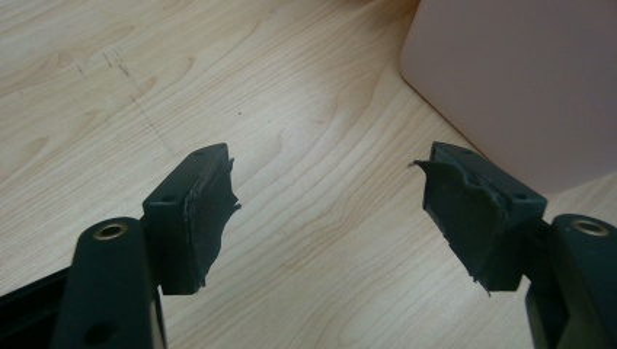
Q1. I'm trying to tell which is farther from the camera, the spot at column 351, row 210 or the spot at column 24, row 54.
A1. It's the spot at column 24, row 54.

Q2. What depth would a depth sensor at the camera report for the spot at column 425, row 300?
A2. Somewhere near 18.4 centimeters.

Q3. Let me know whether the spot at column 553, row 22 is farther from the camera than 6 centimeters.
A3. yes

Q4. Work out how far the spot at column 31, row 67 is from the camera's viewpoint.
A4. That's 23.4 centimeters.

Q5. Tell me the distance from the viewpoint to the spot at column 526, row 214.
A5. About 7.3 centimeters from the camera.

